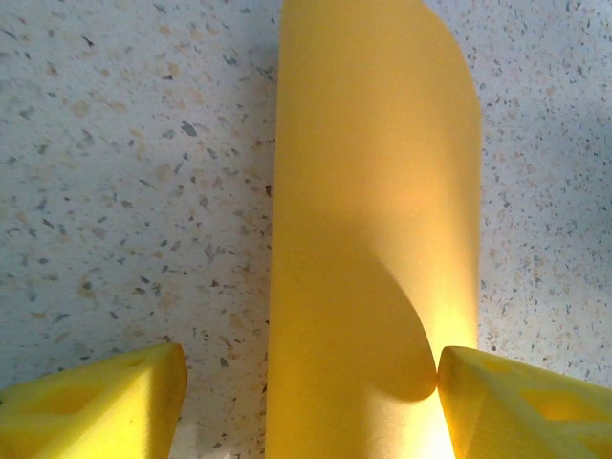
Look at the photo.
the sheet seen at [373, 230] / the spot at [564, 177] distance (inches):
5.2
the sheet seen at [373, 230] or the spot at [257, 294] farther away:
spot at [257, 294]
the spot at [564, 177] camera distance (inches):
6.7
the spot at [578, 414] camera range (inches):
2.6
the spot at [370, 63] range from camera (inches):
3.8
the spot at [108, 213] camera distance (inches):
3.9
